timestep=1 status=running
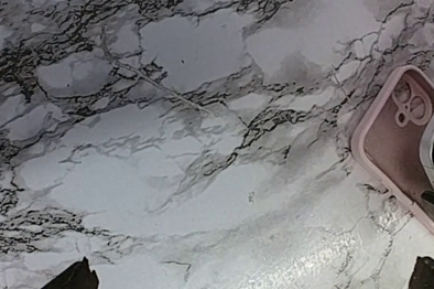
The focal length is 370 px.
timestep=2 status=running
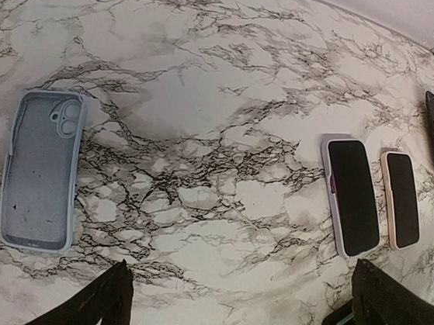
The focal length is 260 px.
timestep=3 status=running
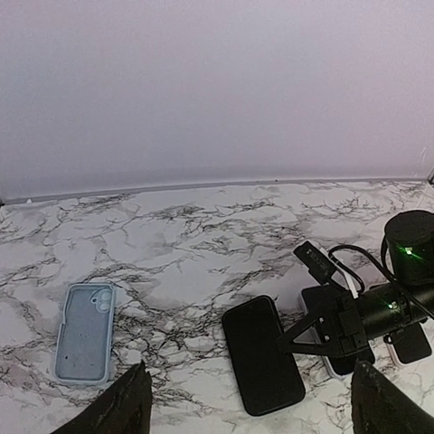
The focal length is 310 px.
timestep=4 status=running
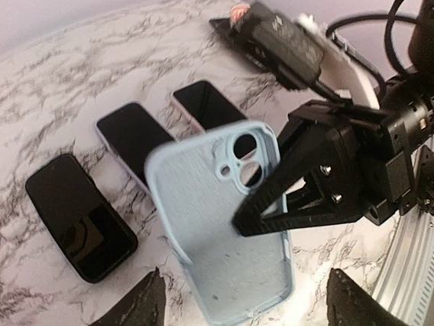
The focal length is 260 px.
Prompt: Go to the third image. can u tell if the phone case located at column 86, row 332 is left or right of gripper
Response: My answer: left.

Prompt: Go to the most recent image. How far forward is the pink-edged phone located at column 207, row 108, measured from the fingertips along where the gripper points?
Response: 30.0 cm forward.

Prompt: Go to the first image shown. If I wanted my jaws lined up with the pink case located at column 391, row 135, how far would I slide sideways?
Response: About 9.1 cm right, I think.

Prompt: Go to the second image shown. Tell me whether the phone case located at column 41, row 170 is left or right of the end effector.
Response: Confirmed: left.

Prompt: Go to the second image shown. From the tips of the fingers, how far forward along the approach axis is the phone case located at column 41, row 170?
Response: 10.3 cm from the fingertips.

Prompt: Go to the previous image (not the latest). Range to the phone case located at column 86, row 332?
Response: It's roughly 35.8 cm from the lens.

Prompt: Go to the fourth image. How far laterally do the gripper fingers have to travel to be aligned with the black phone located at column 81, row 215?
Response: Looks like 17.5 cm left.

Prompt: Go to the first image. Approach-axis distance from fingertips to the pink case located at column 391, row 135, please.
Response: About 13.4 cm.

